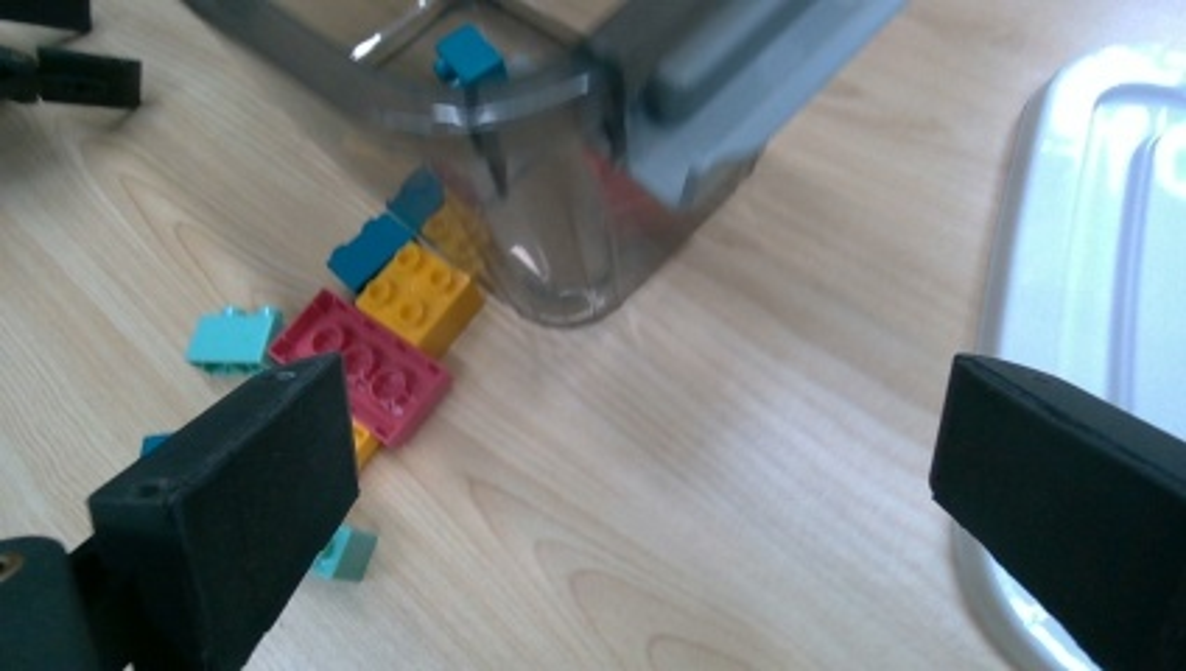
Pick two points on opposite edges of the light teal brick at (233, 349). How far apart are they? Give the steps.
Actual span ≈ 2.6 cm
Edge pixels: (233, 306), (233, 373)
Apparent span = 373 - 306 = 67 px
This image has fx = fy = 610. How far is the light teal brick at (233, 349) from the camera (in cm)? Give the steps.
Distance from the camera = focal length · actual span / apparent span = 610 · 2.6 / 67 = 23.7 cm
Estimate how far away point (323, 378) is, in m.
0.08
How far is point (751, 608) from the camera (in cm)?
17.9
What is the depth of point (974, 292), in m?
0.21
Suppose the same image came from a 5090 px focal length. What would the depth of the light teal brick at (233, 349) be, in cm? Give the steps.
Distance from the camera = focal length · actual span / apparent span = 5090 · 2.6 / 67 = 197.5 cm
